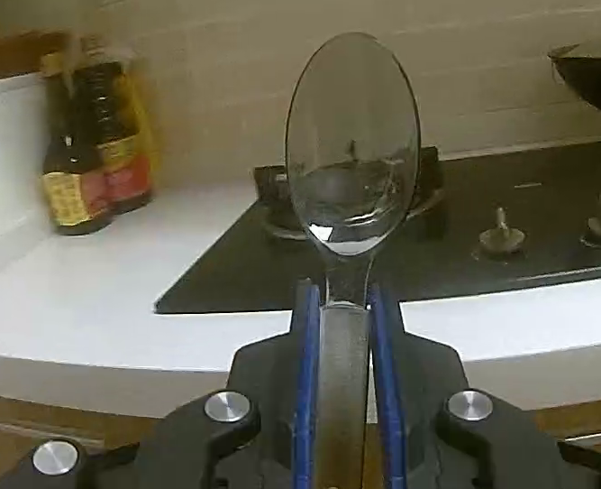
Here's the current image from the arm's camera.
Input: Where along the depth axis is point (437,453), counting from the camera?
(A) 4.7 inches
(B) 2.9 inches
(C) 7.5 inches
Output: (B) 2.9 inches
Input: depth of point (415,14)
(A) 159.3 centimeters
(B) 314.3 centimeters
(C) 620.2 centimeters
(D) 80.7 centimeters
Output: (D) 80.7 centimeters
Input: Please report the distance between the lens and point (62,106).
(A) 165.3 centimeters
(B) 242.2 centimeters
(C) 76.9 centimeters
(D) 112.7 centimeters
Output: (C) 76.9 centimeters
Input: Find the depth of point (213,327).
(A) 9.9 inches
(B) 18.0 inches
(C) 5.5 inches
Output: (B) 18.0 inches
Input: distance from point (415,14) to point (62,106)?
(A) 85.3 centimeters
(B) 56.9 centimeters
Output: (B) 56.9 centimeters
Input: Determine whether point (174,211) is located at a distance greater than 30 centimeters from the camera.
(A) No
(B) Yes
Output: (B) Yes
